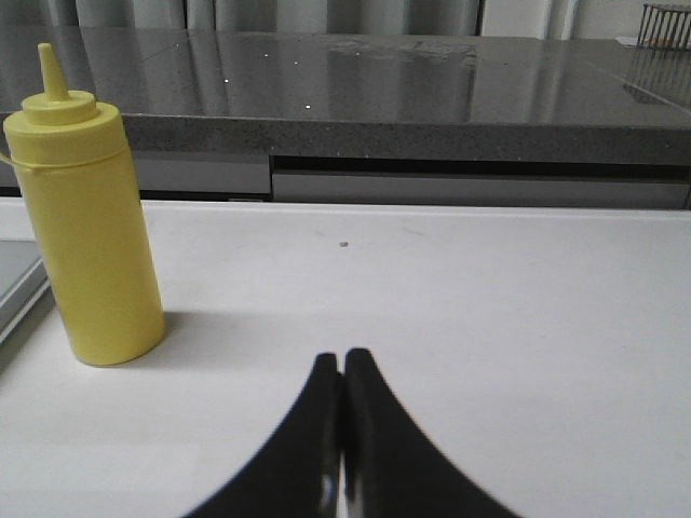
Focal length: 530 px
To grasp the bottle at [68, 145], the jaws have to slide left.
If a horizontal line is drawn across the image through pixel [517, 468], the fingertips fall above it.
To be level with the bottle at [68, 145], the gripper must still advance 187 millimetres.
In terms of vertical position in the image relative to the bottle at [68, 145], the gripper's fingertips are further down.
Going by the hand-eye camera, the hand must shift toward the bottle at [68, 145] up.
